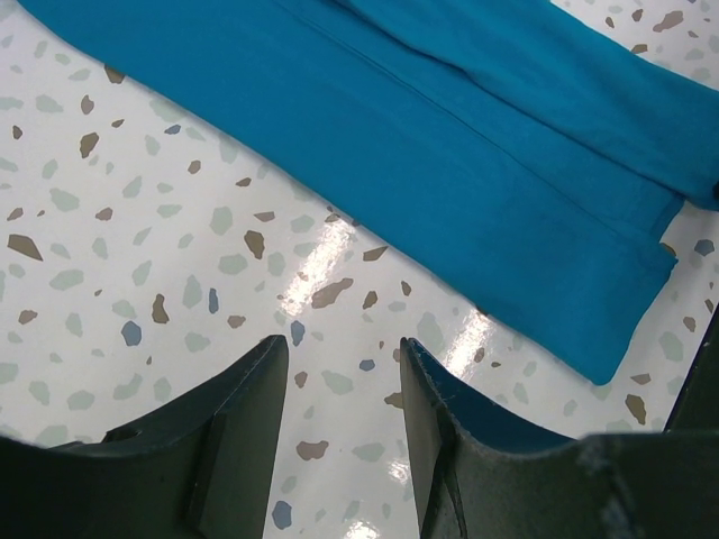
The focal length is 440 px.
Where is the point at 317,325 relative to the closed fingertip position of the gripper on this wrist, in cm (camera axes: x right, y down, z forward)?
(-2.4, 0.9, 13.5)

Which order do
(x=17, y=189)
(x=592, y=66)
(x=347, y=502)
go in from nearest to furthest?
(x=347, y=502)
(x=17, y=189)
(x=592, y=66)

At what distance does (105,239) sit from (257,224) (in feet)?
0.33

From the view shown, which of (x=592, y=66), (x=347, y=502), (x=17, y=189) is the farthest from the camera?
(x=592, y=66)

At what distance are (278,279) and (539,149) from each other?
208mm

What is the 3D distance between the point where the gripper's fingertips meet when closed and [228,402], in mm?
63

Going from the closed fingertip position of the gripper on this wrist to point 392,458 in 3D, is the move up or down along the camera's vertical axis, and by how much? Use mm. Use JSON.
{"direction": "down", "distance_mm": 91}

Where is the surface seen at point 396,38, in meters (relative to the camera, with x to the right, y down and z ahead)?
(0.022, -0.173, 0.321)

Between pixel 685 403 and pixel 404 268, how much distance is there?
207 mm

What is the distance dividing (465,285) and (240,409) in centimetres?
22.5

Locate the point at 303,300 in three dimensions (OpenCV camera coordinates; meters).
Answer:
(-0.041, 0.018, 0.286)

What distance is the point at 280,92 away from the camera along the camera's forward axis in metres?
0.31

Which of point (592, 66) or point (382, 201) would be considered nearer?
point (382, 201)

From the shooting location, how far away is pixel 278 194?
29.8cm

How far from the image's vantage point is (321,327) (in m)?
0.28

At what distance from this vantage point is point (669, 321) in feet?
0.98

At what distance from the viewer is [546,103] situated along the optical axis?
1.055 feet

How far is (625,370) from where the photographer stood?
29.1cm

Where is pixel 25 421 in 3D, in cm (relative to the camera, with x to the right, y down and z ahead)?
(-20.6, 9.0, 26.1)

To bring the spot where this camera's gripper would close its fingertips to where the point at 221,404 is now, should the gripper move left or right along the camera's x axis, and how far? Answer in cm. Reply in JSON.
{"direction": "left", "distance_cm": 2.1}

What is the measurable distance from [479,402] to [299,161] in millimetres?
246

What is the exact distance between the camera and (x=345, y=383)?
278 mm

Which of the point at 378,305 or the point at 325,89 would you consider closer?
the point at 378,305

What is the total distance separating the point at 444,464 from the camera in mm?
73

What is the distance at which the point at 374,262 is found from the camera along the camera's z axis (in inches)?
11.57

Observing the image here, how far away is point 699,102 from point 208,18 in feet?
1.23
